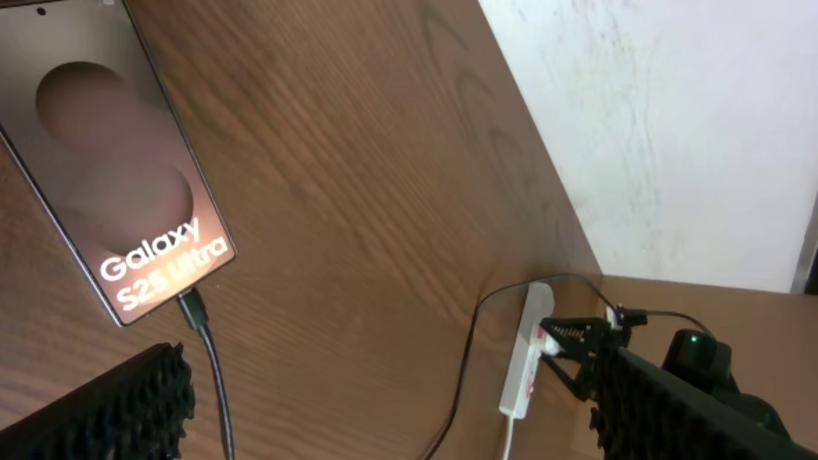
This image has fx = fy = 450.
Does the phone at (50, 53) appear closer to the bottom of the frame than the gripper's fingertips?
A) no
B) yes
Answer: A) no
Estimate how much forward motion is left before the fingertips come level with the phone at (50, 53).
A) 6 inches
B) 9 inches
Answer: A) 6 inches
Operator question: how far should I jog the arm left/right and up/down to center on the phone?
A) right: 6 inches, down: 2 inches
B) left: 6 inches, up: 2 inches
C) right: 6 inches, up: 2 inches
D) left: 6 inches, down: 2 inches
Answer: B) left: 6 inches, up: 2 inches
